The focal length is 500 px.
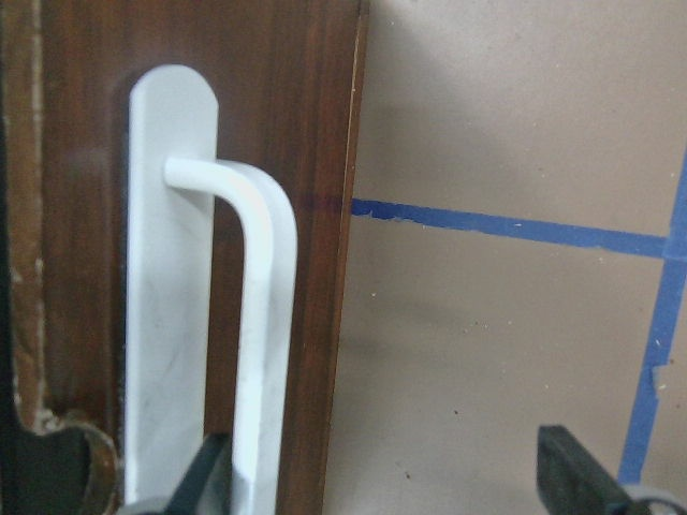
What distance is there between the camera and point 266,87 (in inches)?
6.90

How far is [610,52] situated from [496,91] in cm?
5.1

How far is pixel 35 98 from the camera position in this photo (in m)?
0.095

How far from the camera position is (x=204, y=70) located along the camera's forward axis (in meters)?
0.141

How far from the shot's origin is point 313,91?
0.704ft

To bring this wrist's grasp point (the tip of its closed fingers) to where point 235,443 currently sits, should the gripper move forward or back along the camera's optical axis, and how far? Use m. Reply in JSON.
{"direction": "back", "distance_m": 0.034}

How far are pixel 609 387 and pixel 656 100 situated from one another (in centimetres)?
13.6

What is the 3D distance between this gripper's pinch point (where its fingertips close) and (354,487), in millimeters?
170

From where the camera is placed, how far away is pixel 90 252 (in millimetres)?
111

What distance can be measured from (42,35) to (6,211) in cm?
3.6

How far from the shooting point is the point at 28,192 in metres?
0.098

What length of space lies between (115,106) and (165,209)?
2.6cm

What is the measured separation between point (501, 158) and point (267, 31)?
132mm

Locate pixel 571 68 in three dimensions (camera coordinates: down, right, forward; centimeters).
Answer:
(-8.6, 10.3, 22.9)

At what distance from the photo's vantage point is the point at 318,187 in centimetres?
23.5

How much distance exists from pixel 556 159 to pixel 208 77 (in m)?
0.168

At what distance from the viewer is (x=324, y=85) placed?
8.81 inches

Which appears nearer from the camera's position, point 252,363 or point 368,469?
point 252,363

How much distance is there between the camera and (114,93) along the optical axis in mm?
110

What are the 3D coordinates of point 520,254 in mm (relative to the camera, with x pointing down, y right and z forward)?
(0, 86, 249)

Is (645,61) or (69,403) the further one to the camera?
(645,61)

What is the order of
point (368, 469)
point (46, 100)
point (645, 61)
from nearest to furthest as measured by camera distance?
1. point (46, 100)
2. point (645, 61)
3. point (368, 469)

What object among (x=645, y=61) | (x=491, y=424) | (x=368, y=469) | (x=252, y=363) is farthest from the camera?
(x=368, y=469)

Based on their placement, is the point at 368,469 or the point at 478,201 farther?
the point at 368,469

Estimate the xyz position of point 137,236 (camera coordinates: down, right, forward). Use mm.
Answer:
(-4, -51, 119)

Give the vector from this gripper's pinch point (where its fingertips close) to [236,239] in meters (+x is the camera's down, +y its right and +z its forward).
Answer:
(-0.065, -0.048, 0.003)

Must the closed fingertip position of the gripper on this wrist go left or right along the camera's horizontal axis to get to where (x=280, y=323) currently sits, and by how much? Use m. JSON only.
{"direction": "left", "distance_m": 0.028}
